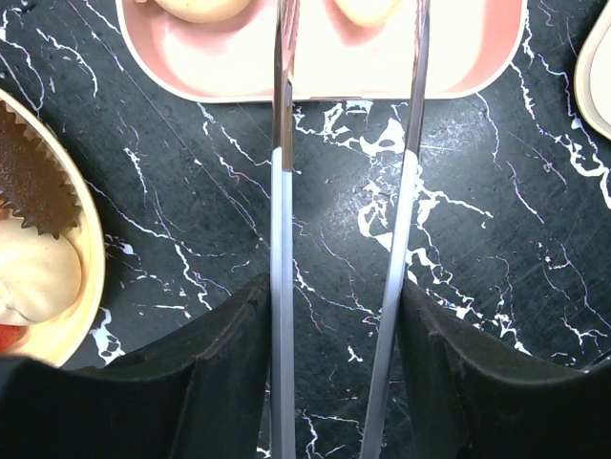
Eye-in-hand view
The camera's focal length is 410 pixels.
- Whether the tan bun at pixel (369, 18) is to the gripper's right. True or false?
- true
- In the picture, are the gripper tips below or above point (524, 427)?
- above
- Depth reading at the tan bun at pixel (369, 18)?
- approximately 20.1cm
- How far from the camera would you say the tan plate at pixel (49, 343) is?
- approximately 24.5cm
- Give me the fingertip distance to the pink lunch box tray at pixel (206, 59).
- approximately 14.9cm
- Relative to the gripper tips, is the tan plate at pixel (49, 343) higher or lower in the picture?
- lower
